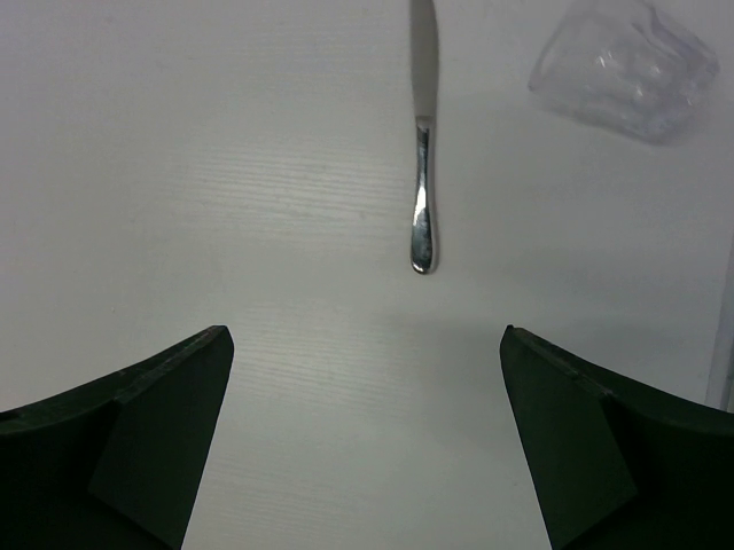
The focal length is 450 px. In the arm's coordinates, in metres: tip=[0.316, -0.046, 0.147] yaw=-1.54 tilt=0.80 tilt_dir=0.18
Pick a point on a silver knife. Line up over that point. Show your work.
Silver knife: at (424, 28)
Going straight down, the gripper lands at: (402, 290)
Gap right in the picture ≈ 0.015 m
Gap up in the picture ≈ 0.164 m
Picture right, in the arm's axes = (cos(yaw), sin(yaw)) = (cos(-1.54), sin(-1.54)) = (0.031, -1.000)
Picture up, in the arm's axes = (-sin(yaw), cos(yaw)) = (1.000, 0.031)
Move = gap right * picture right + gap up * picture up = 0.015 * (0.031, -1.000) + 0.164 * (1.000, 0.031) = (0.164, -0.010) m
Target = tip + move = (0.316, -0.046) + (0.164, -0.010) = (0.480, -0.056) m
Distance to move = sqrt(0.164^2 + (-0.010)^2) = 0.164 m
Already lined up (within 0.02 m)? 0.164 >= 0.02, so no
